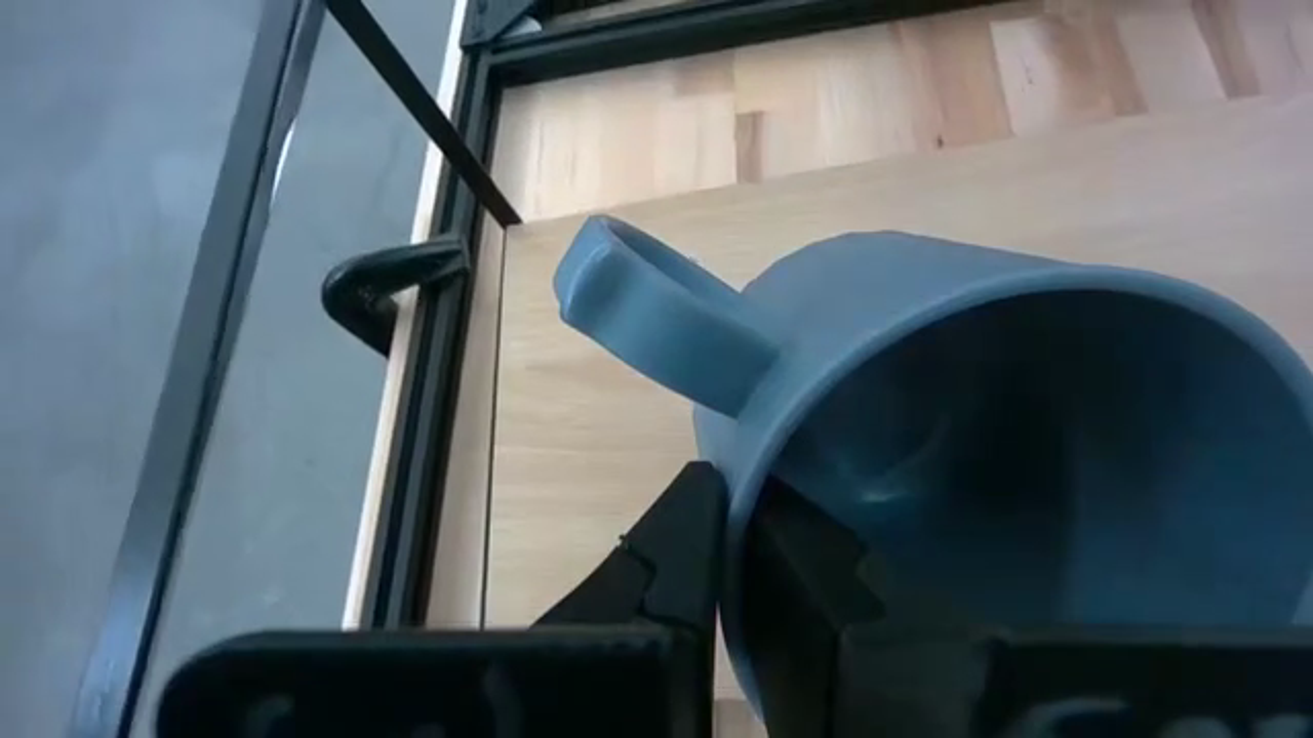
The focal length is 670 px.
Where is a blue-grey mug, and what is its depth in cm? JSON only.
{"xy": [1032, 413], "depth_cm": 14.2}
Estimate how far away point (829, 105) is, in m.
0.344
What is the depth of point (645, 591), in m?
0.064
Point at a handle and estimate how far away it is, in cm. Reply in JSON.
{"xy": [641, 298], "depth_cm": 9.2}
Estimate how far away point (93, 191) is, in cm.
186.9
